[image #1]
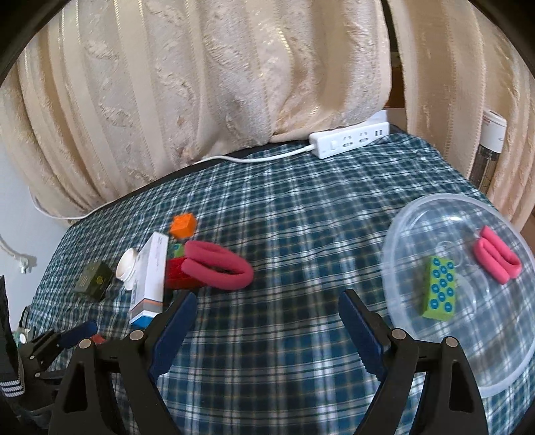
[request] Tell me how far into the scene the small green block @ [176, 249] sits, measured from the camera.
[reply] 0.254 m
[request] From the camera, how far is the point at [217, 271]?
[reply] 0.202 m
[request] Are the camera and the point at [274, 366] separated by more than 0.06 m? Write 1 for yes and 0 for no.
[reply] 1
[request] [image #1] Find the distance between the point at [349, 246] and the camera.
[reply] 0.208 m
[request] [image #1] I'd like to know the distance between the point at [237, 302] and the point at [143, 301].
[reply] 0.094 m
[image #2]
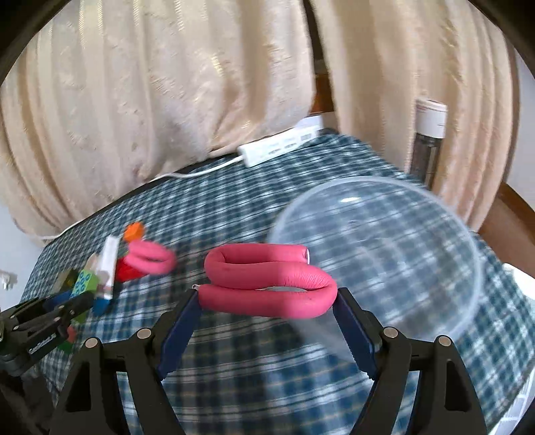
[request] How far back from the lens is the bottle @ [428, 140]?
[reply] 0.395 m
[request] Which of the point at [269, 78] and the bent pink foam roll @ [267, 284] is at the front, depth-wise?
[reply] the bent pink foam roll @ [267, 284]
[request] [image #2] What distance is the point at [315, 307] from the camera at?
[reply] 0.098 m
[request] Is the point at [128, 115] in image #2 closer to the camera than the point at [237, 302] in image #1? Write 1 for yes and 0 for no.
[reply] 0
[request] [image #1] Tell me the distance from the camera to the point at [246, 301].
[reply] 0.195 m
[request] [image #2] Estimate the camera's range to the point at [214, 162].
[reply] 0.469 m
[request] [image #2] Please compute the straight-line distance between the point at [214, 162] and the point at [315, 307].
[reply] 0.455 m
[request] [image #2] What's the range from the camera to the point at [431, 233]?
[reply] 0.196 m
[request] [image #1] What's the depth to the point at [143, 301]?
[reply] 0.165 m
